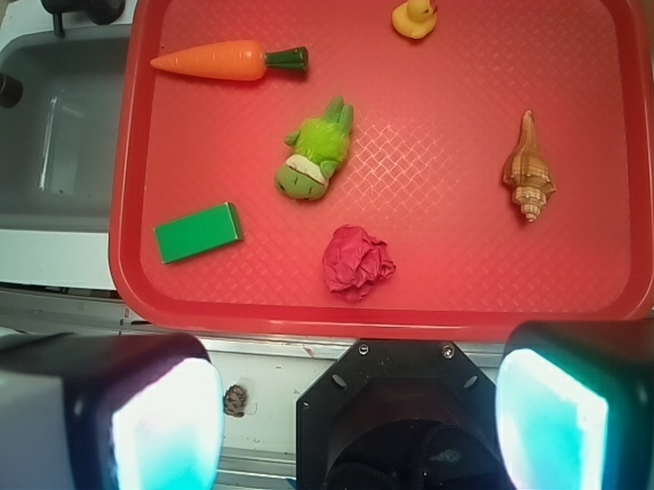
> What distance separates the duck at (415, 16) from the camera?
The duck at (415, 16) sits about 0.278 meters away.
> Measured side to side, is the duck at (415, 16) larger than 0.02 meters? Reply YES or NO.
YES
